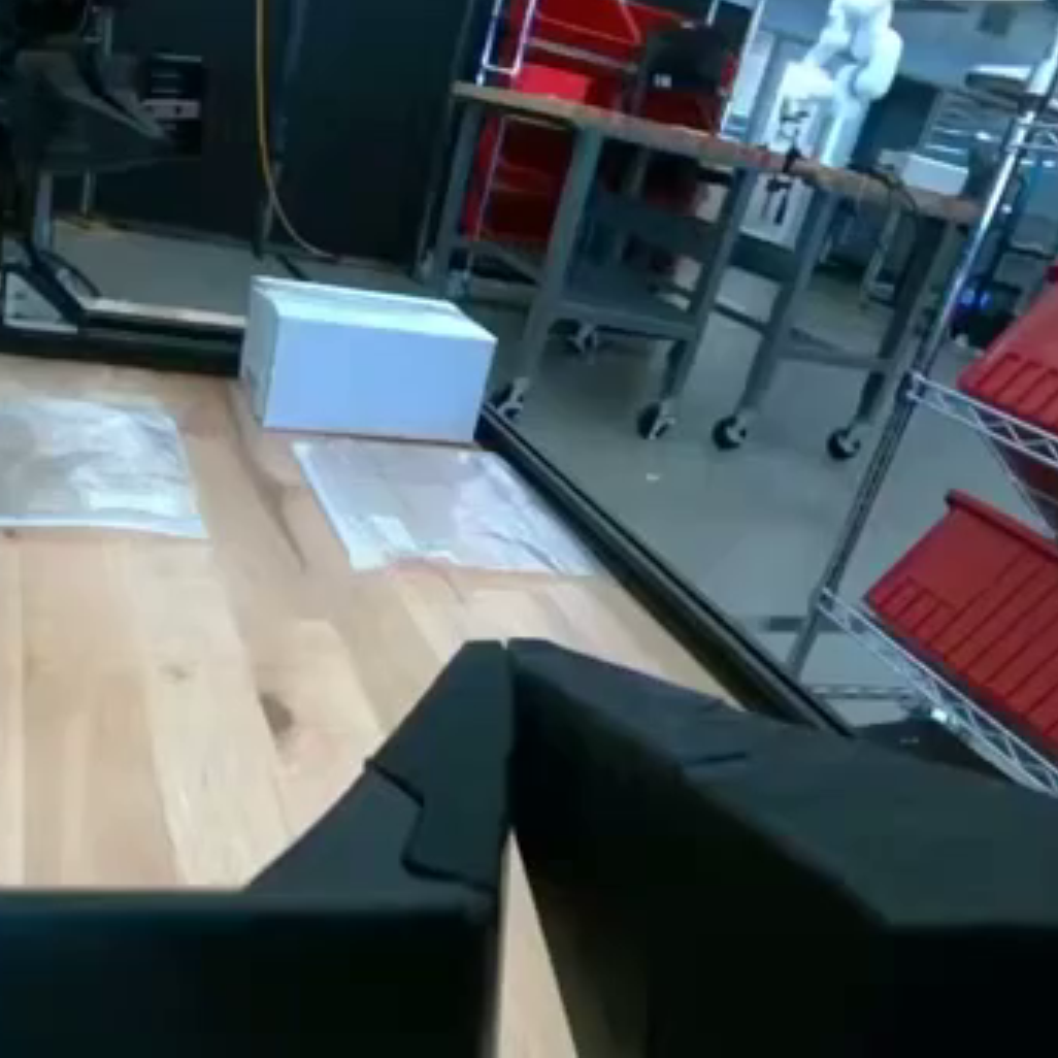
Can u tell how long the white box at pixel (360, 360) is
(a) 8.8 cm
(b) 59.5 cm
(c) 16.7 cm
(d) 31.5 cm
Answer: c
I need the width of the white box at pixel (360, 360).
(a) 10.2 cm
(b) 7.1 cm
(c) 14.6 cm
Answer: a
